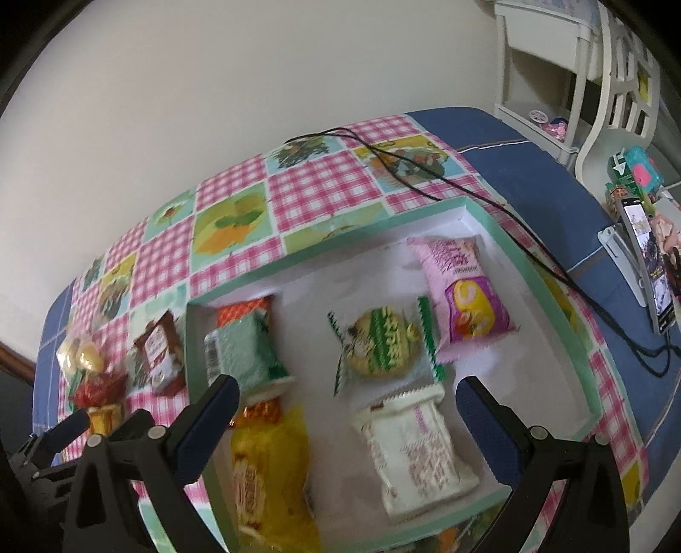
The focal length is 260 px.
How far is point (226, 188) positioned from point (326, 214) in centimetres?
19.3

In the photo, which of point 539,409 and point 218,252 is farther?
point 218,252

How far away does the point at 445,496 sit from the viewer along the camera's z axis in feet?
0.420

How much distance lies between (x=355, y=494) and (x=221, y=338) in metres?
0.152

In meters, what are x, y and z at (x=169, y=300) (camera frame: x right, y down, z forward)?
(-0.216, 0.000, 0.269)

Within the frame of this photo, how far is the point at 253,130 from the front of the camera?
1.145 ft

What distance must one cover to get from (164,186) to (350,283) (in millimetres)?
401

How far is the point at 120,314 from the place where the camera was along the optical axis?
27.9cm

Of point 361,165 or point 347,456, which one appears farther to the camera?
point 361,165

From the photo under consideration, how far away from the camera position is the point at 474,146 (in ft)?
1.012

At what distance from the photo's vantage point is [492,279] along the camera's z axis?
8.07 inches

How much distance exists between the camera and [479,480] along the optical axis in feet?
0.430

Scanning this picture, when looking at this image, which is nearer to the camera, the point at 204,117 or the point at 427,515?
the point at 427,515

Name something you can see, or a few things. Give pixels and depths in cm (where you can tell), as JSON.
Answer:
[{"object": "table", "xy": [510, 169], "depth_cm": 27.5}, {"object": "pink packet", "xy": [463, 289], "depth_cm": 16.4}, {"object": "stand", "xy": [625, 263]}, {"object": "green packet", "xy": [247, 353], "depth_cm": 17.1}, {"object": "white chair", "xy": [616, 93]}, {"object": "black cable", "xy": [468, 191]}]

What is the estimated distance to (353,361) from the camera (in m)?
0.176

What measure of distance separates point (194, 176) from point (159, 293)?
23.0 centimetres

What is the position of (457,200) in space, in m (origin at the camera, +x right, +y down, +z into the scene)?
(0.107, -0.095, 0.221)

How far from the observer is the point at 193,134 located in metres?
0.312
